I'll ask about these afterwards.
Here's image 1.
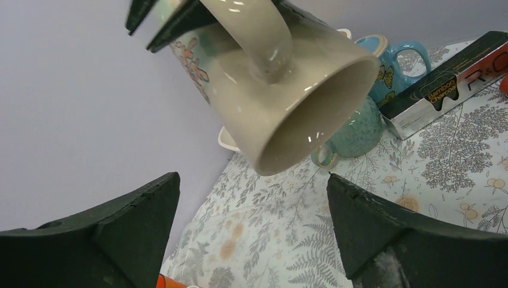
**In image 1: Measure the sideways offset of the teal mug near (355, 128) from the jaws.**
15.7 cm right

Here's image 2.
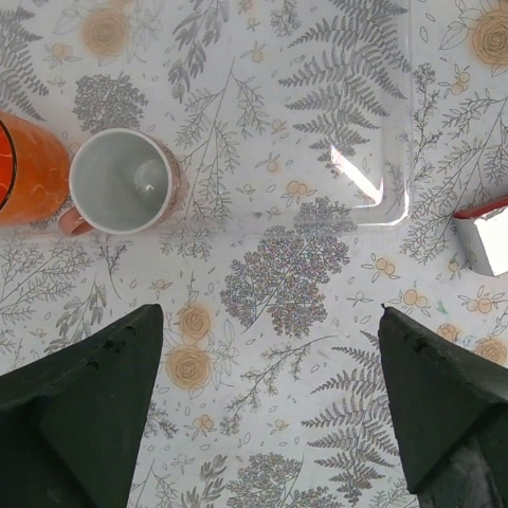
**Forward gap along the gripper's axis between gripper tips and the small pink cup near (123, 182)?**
20.3 cm

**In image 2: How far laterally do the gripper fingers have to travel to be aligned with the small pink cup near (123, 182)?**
12.1 cm left

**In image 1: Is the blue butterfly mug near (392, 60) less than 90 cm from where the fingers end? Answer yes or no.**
yes

